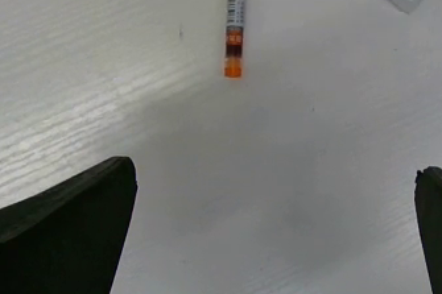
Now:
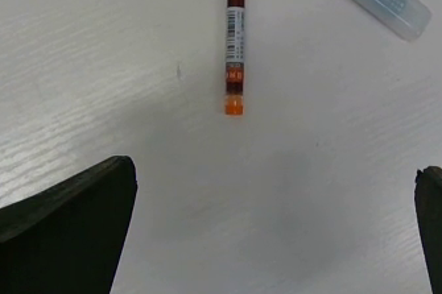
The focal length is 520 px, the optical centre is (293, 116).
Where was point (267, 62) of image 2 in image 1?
[266, 28]
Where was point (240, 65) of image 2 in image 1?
[240, 29]
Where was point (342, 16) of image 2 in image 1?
out of view
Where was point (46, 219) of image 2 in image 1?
on the gripper
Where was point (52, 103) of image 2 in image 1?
[59, 59]
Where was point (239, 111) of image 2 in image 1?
[237, 73]
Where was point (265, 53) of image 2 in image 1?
[265, 19]
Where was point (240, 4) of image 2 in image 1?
out of view
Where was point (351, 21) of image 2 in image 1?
out of view
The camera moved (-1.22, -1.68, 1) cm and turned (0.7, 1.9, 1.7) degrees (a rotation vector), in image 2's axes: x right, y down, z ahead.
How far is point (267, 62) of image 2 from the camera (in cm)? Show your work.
Match in image 1: (266, 28)
Lens distortion: small
With the camera's turn undone = (266, 28) rotated by (-0.7, -1.9, -1.7) degrees = (246, 35)
Disparity in y = 35 - 62 = -27 px
Pixels from centre = 35 - 116 = -81 px
Depth = (focal length × move down - pixels from centre × move ahead) / disparity = (520 × (-1.68) - (-81) × 1) / (-27) = (-873.6 - (-81)) / (-27) = -792.6 / (-27) = 29.4 cm
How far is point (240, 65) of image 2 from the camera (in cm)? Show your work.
Match in image 1: (240, 29)
Lens distortion: small
With the camera's turn undone = (240, 29) rotated by (-0.7, -1.9, -1.7) degrees = (220, 37)
Disparity in y = 37 - 65 = -28 px
Pixels from centre = 37 - 116 = -79 px
Depth = (focal length × move down - pixels from centre × move ahead) / disparity = (520 × (-1.68) - (-79) × 1) / (-28) = (-873.6 - (-79)) / (-28) = -794.6 / (-28) = 28.4 cm
